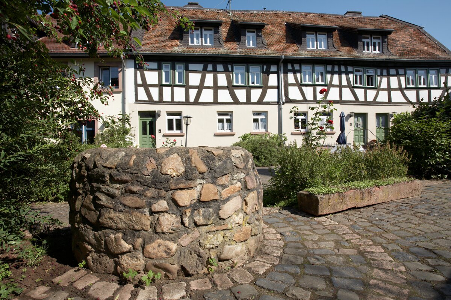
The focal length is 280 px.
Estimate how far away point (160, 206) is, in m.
2.393
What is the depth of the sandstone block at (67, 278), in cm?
245.3
